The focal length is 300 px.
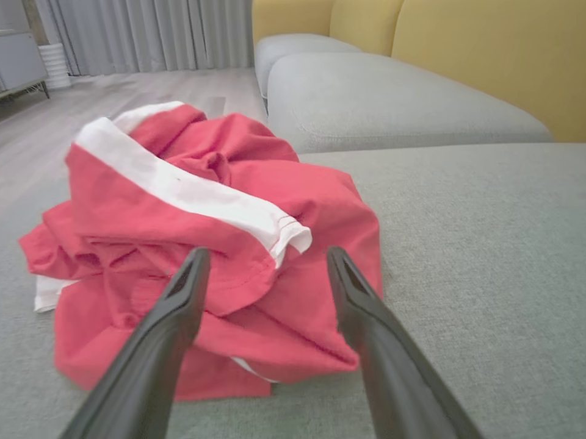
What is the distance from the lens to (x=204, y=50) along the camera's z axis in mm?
3099

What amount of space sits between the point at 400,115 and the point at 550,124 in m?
0.388

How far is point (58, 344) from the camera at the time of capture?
0.135m

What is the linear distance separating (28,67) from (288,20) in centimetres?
195.2

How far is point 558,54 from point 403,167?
2.150ft

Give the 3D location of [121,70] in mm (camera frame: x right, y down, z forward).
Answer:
(-1817, -1589, 3042)

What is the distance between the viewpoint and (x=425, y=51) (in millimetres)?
1220

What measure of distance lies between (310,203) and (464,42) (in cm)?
113.6

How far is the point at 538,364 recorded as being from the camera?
16.7 centimetres

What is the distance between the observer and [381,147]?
61.9cm

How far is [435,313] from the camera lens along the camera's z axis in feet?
0.621

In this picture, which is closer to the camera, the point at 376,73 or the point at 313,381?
the point at 313,381

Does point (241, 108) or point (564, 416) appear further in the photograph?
point (241, 108)

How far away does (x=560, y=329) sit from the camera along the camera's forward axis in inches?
7.26

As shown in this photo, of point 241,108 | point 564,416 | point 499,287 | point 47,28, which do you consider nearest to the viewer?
point 564,416

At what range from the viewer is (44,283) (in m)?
0.180

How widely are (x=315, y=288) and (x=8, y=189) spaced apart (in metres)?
1.424

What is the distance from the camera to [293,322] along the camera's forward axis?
0.143 metres

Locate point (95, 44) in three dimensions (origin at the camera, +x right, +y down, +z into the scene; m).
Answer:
(-2.000, -1.787, 2.877)

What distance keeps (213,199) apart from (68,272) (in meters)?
0.115

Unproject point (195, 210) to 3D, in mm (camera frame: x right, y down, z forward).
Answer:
(-48, -5, 143)

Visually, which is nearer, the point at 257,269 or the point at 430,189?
the point at 257,269

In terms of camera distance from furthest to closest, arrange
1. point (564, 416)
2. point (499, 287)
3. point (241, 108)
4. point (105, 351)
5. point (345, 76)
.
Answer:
point (241, 108) → point (345, 76) → point (499, 287) → point (564, 416) → point (105, 351)
